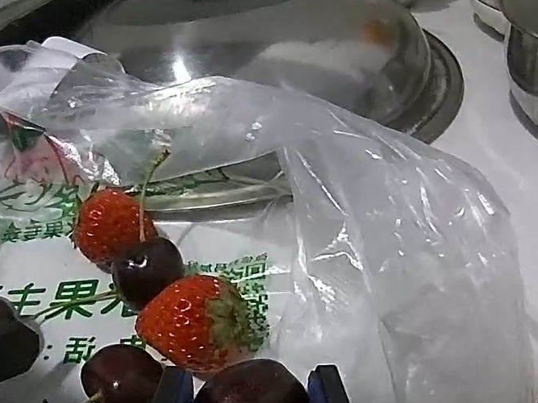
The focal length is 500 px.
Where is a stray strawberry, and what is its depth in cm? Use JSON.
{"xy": [199, 320], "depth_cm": 15.2}
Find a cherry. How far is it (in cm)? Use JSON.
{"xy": [145, 265], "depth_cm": 18.3}
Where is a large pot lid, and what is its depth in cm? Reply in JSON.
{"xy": [306, 29], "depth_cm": 25.5}
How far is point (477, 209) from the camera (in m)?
0.134
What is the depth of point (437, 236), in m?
0.133
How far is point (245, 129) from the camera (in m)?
0.169
